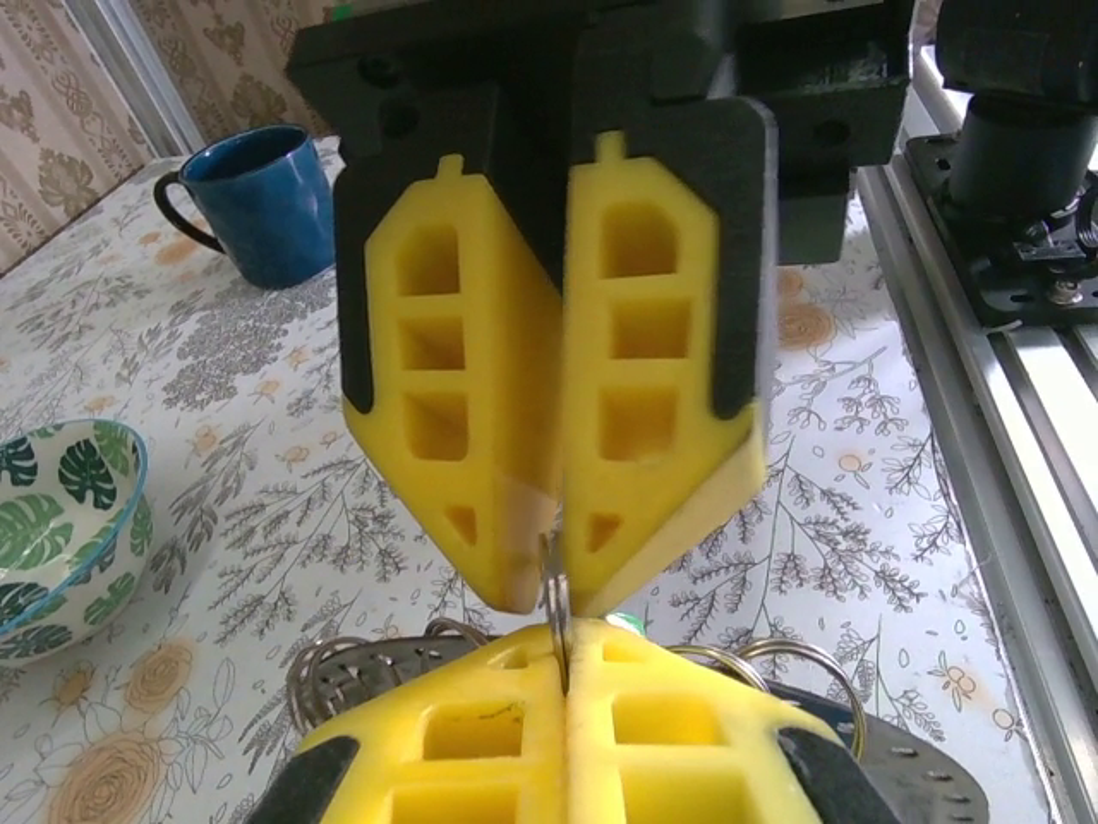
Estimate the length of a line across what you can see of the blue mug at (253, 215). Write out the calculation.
Physical size ~ 11.5 cm
Opposite edges: (220, 140), (285, 286)
Size in the image = sqrt((285 - 220)**2 + (286 - 140)**2) = 160 px
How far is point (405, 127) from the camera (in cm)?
10.9
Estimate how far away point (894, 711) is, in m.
0.212
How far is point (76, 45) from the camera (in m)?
0.673
